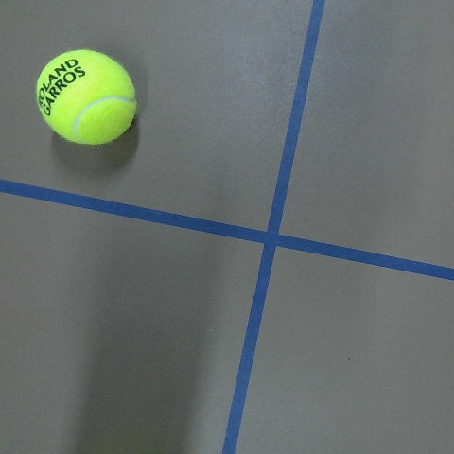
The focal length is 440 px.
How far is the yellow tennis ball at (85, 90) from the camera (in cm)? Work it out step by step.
Real size ~ 6.5 cm
Edges: (80, 50), (92, 144)
Size in the image = sqrt((92 - 80)**2 + (144 - 50)**2) = 95 px
Depth = focal length * real size / size in the image = 440 * 6.5 / 95 = 30.1 cm
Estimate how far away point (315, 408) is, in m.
0.347
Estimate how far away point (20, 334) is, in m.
0.341
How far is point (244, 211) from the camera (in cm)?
36.1
